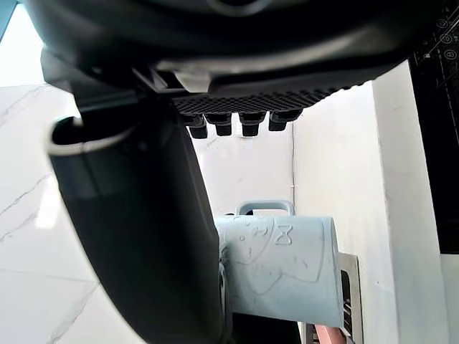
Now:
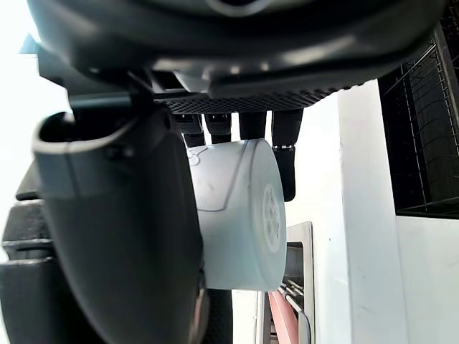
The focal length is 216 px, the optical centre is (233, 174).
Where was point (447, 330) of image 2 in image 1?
out of view
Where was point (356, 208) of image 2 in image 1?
[404, 259]
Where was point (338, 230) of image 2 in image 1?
[387, 277]
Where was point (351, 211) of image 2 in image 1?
[398, 262]
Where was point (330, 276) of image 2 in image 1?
[380, 316]
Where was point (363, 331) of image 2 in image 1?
out of view
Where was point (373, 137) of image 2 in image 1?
[418, 189]
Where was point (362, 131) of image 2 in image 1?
[407, 183]
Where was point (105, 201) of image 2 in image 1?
on the gripper
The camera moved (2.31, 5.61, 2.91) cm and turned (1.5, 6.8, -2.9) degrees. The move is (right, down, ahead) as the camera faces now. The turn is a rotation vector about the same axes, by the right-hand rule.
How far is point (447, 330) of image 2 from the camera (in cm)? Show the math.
Same point in image 1: out of view, so can't triangulate
Depth by eye ≈ 16.2 cm
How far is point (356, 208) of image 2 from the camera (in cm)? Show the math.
Same point in image 1: (404, 259)
Lens distortion: small
Without the rotation = (404, 259) rotated by (-1.5, -6.8, 2.9) degrees = (363, 266)
Disparity in y = 266 − 208 = 58 px
Pixels from centre = 266 − 174 = 92 px
Depth = (focal length × move down − pixels from centre × move ahead) ÷ disparity = (216 × 5.61 − 92 × 2.91) ÷ 58 = (1211.76 − 267.72) ÷ 58 = 944.04 ÷ 58 = 16.3 cm
